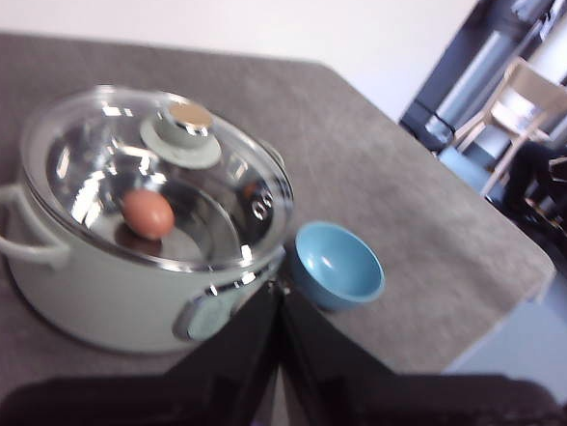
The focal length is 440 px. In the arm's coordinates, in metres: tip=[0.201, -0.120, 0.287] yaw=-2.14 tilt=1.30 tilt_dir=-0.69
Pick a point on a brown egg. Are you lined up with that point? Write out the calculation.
Brown egg: at (148, 213)
Spot straight below the gripper: below the picture
Error right in the picture ~ -0.053 m
Error up in the picture ~ 0.233 m
Picture right, in the arm's axes = (cos(yaw), sin(yaw)) = (cos(-2.14), sin(-2.14)) = (-0.539, -0.842)
Picture up, in the arm's axes = (-sin(yaw), cos(yaw)) = (0.842, -0.539)
Move = error right * picture right + error up * picture up = -0.053 * (-0.539, -0.842) + 0.233 * (0.842, -0.539) = (0.225, -0.081) m
Goal = tip + move = (0.201, -0.120) + (0.225, -0.081) = (0.426, -0.201) m
Distance to move = sqrt(0.225**2 + (-0.081)**2) = 0.239 m
Lined up (within 0.02 m)? 0.239 >= 0.02, so no
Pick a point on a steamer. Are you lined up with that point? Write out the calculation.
Steamer: at (108, 279)
Spot straight below the gripper: below the picture
Error right in the picture ~ -0.061 m
Error up in the picture ~ 0.123 m
Picture right, in the arm's axes = (cos(yaw), sin(yaw)) = (cos(-2.14), sin(-2.14)) = (-0.539, -0.842)
Picture up, in the arm's axes = (-sin(yaw), cos(yaw)) = (0.842, -0.539)
Move = error right * picture right + error up * picture up = -0.061 * (-0.539, -0.842) + 0.123 * (0.842, -0.539) = (0.136, -0.015) m
Goal = tip + move = (0.201, -0.120) + (0.136, -0.015) = (0.337, -0.135) m
Distance to move = sqrt(0.136**2 + (-0.015)**2) = 0.137 m
Lined up (within 0.02 m)? 0.137 >= 0.02, so no
